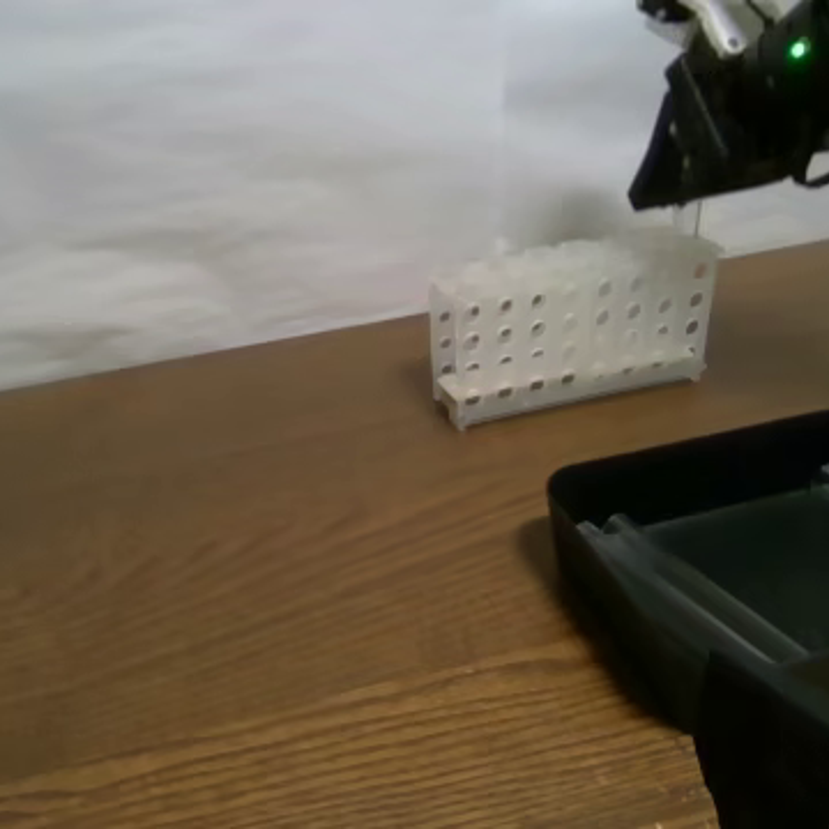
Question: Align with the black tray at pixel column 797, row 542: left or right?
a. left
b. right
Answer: b

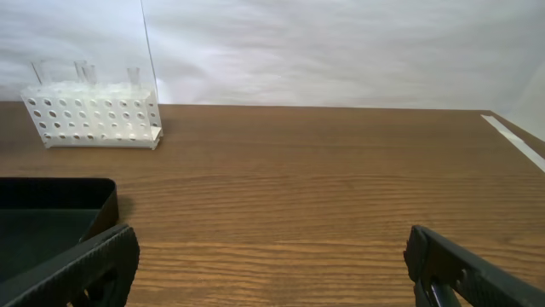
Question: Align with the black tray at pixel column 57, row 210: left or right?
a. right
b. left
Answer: b

